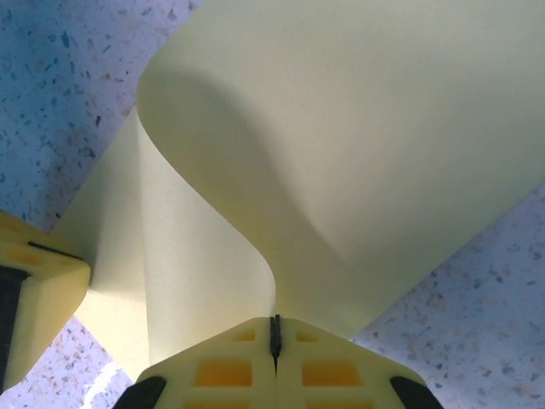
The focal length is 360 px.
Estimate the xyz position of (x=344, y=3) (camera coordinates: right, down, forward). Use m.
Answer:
(0.019, -0.053, 0.094)

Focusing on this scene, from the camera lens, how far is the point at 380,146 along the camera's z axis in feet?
0.317

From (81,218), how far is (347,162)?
0.097 meters

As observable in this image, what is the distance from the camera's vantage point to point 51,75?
0.412 ft

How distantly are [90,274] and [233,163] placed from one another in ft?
0.238

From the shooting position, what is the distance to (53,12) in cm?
12.1

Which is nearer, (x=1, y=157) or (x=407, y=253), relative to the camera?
(x=407, y=253)

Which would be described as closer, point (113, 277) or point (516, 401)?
point (516, 401)

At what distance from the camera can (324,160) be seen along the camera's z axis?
10.1 centimetres

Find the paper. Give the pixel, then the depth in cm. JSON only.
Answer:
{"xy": [370, 108], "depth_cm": 9.6}

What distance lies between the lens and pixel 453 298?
3.81 inches

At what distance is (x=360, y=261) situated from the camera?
10.2 centimetres

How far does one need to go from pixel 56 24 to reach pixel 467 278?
15.2 cm

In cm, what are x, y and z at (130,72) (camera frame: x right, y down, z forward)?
(-4.6, -4.3, 11.6)

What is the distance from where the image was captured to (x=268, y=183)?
0.350 ft

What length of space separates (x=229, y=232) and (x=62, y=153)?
7.5cm

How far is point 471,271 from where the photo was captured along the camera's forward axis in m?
0.094
